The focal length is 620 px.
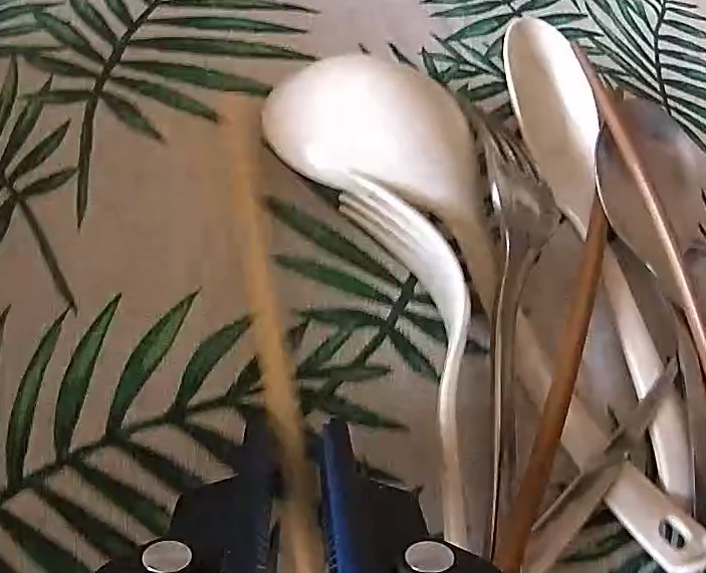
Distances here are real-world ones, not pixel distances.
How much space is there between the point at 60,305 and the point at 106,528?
5.2 centimetres

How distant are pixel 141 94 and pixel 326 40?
2.42 inches

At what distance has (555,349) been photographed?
0.156 metres

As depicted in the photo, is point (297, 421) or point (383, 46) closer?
point (297, 421)

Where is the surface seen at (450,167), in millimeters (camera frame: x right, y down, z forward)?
(24, -28, 145)

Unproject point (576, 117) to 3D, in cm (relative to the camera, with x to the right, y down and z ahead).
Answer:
(6.9, -5.1, 17.4)

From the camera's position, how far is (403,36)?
19.3 centimetres

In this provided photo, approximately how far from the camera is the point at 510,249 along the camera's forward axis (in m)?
0.148

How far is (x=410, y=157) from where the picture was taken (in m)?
0.143

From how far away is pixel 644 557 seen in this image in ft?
0.450

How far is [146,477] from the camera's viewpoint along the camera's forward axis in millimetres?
119

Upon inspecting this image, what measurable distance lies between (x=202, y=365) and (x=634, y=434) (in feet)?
0.353

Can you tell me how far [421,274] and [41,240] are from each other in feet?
0.305

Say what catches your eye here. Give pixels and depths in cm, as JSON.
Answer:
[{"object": "shiny metal fork", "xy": [520, 225], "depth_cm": 15.2}, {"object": "light wooden chopstick", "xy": [269, 305], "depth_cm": 14.1}, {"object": "round white soup spoon", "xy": [380, 145], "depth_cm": 14.4}, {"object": "white plastic fork", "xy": [390, 230], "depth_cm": 14.8}]

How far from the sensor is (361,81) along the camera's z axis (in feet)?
0.495

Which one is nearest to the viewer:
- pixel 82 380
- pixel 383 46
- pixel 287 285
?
pixel 82 380

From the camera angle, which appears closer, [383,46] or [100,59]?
[100,59]

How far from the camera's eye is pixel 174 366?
131mm
